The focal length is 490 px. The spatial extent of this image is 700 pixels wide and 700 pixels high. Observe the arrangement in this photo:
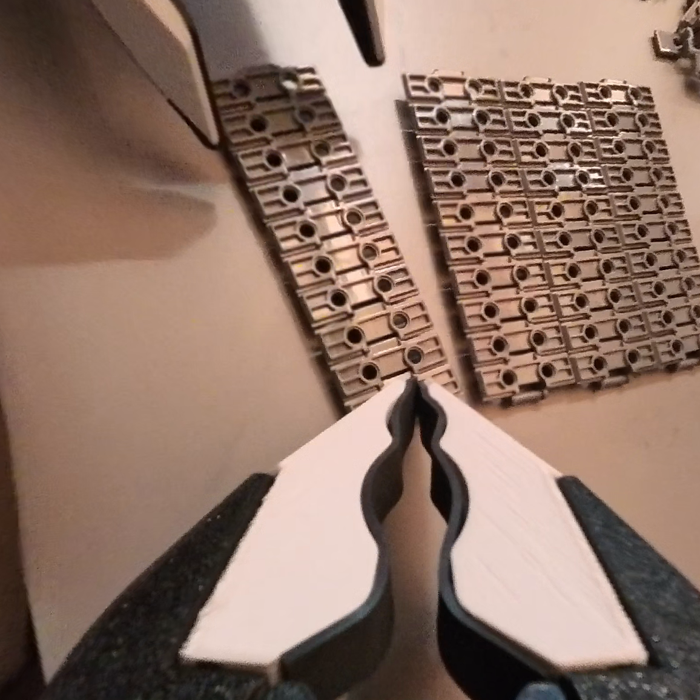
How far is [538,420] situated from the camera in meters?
0.17

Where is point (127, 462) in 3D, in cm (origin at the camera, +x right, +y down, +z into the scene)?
(-5.9, 3.3, 14.1)

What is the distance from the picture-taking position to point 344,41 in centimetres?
19.8

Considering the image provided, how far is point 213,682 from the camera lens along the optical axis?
2.30 inches

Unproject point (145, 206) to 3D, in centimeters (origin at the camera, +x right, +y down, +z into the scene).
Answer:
(-5.8, -3.9, 16.6)

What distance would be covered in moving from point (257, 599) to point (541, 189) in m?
0.17

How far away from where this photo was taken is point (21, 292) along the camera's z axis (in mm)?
152

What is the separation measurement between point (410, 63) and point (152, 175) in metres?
0.10

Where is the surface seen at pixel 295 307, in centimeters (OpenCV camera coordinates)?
(-1.5, -1.1, 16.4)

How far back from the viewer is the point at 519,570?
0.223 feet

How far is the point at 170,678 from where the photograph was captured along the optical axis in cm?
6.0

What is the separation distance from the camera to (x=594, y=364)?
173 millimetres

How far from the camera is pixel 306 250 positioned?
16.6cm

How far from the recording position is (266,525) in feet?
0.27

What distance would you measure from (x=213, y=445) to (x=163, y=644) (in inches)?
3.29

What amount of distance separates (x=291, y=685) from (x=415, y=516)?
0.10 m
